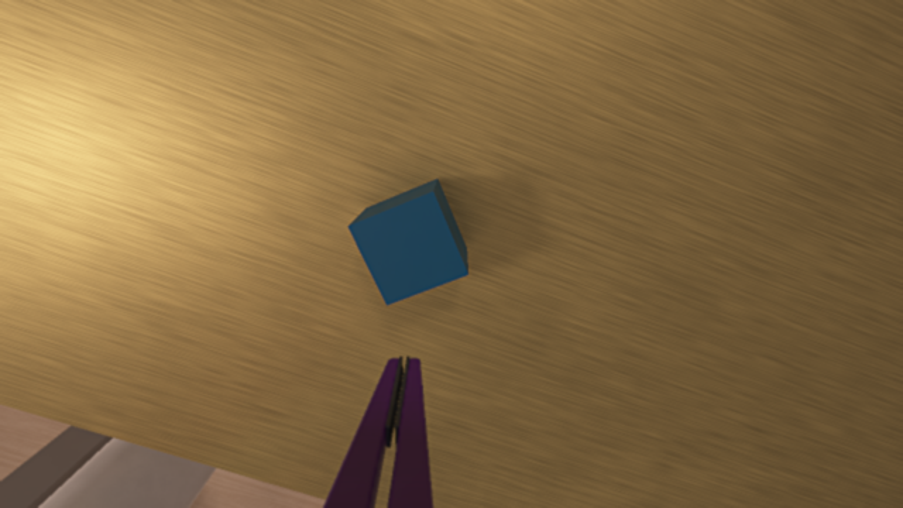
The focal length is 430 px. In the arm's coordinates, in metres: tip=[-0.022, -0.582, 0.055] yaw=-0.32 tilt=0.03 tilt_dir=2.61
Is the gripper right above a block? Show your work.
Block: at (411, 243)
Spot straight below the gripper: (432, 240)
Offset right in the image ≈ -0.010 m
Offset up in the image ≈ -0.001 m
Image right, in the arm's axes = (cos(yaw), sin(yaw)) = (cos(-0.32), sin(-0.32)) = (0.949, -0.315)
Image up, in the arm's axes = (-sin(yaw), cos(yaw)) = (0.315, 0.949)
Move = offset right × image right + offset up × image up = -0.010 × (0.949, -0.315) + (-0.001) × (0.315, 0.949) = (-0.010, 0.002) m
Target = tip + move = (-0.022, -0.582) + (-0.010, 0.002) = (-0.032, -0.580) m
Length of the move = √((-0.010)² + 0.002²) = 0.010 m
Lined up (within 0.02 m)? 0.010 < 0.02, so yes
